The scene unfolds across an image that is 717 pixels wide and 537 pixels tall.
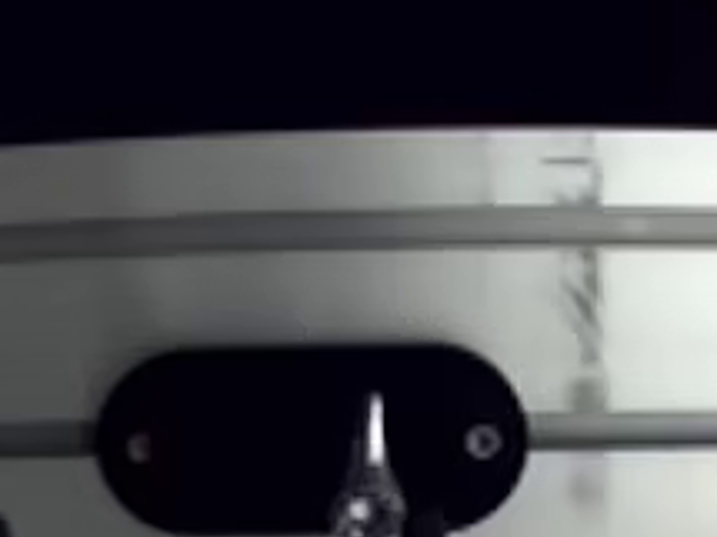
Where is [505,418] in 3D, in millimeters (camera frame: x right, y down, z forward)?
(35, 35, 299)

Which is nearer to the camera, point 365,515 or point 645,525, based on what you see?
point 365,515

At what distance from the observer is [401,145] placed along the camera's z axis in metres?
0.306

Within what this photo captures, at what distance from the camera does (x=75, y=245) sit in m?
0.317

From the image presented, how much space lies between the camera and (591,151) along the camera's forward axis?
304mm

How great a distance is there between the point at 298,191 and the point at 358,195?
1.4cm

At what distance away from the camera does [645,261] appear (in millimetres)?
305

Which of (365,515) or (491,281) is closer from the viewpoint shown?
(365,515)

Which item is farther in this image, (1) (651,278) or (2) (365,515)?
(1) (651,278)

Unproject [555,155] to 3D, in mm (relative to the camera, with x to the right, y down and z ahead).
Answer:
(47, -28, 305)

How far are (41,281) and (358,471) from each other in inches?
3.96

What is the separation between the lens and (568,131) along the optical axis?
0.998 ft

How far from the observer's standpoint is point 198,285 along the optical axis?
311mm

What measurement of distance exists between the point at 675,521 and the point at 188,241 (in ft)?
0.460

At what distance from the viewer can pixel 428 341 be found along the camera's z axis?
1.014ft

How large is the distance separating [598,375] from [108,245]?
0.125m

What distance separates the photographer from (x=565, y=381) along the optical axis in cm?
30.8

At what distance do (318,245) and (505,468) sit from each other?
7.1cm

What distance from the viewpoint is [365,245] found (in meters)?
0.313

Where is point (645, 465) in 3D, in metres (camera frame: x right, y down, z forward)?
(0.071, 0.048, 0.309)

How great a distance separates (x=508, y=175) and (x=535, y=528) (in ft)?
0.287
